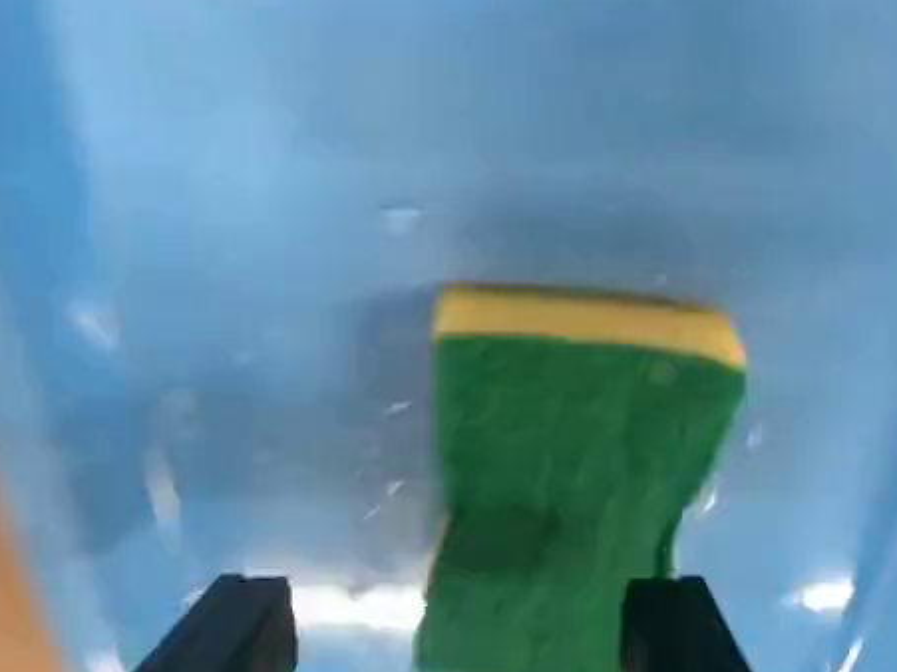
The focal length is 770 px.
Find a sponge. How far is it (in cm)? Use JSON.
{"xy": [583, 404], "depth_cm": 17.5}
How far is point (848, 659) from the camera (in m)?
0.254
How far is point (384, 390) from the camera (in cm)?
20.1
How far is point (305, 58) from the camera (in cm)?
15.9
